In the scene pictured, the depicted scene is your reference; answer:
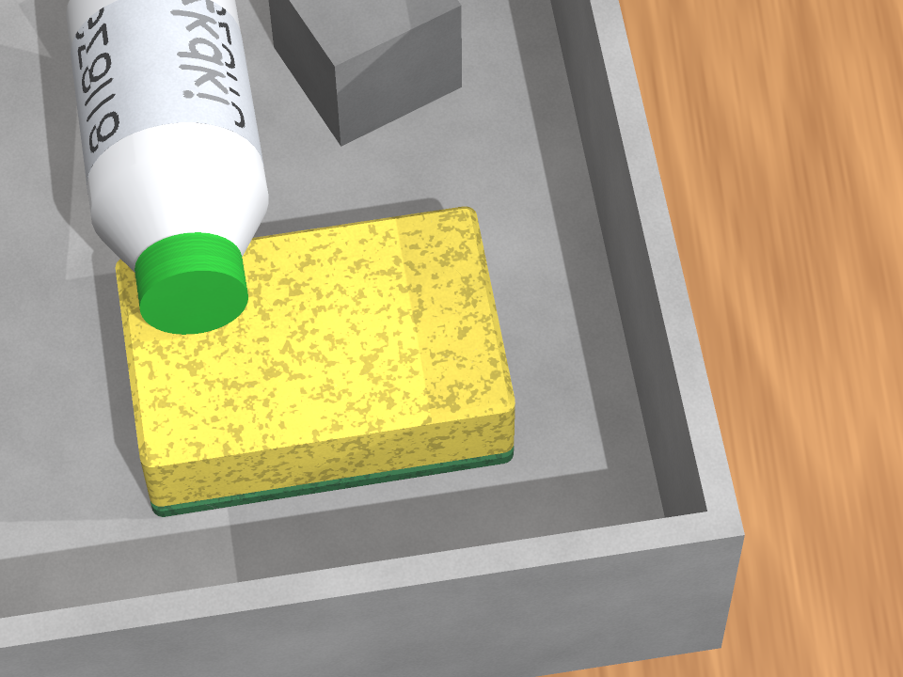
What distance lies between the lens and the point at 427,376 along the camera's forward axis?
2.467 feet

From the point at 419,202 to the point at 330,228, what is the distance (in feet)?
0.171

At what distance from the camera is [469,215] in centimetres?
77.7

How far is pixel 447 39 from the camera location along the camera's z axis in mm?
815

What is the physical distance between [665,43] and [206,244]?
0.189 meters

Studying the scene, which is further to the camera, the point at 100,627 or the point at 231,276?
the point at 231,276

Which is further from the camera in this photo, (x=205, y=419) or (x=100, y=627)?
(x=205, y=419)

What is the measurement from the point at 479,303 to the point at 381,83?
8.9 centimetres

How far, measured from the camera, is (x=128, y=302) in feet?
2.507

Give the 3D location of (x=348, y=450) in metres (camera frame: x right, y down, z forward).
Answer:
(-0.029, 0.031, 0.753)

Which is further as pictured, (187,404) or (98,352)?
(98,352)

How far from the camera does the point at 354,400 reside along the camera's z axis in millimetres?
749

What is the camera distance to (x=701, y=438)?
701 millimetres

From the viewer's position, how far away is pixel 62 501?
2.536 ft

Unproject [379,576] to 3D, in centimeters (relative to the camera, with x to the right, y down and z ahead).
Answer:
(-1.8, 6.0, 68.2)

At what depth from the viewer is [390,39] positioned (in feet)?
2.617

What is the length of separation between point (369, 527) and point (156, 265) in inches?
3.88
